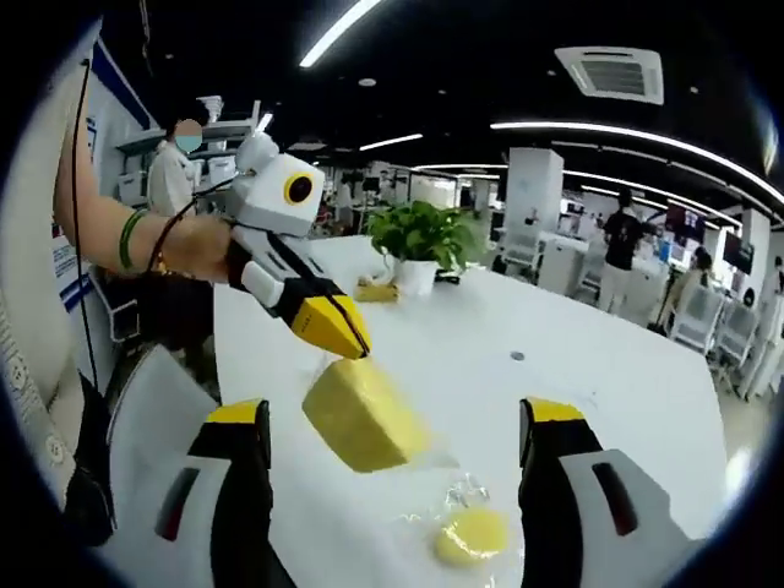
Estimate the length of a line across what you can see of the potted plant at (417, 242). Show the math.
Actual span: about 26.8 cm
Endpoints: (393, 258), (461, 216)
Apparent span = sqrt((461 - 393)^2 + (258 - 216)^2) = 80 px
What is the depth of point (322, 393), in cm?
16.5
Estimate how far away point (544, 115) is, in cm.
280.5
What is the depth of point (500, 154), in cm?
479.0
